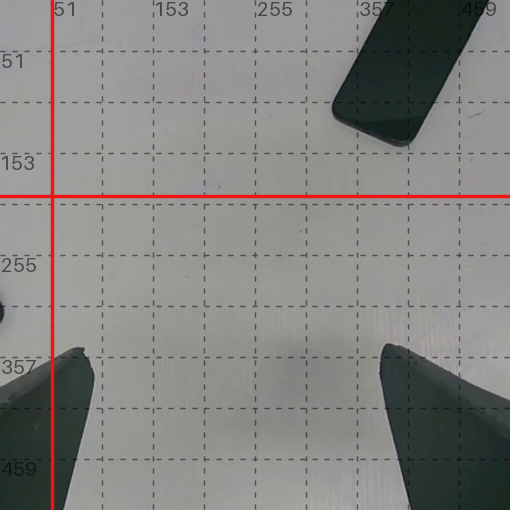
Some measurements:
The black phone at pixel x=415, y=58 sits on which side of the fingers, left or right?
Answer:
right
